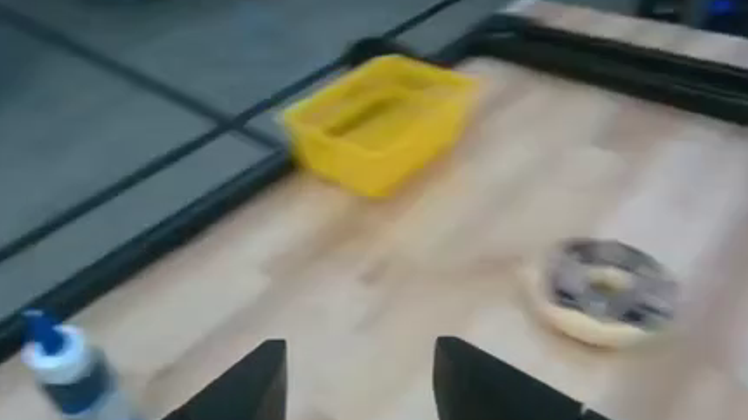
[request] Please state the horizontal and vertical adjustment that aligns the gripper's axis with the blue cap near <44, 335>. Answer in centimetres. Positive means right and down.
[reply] [-14.3, 7.0]
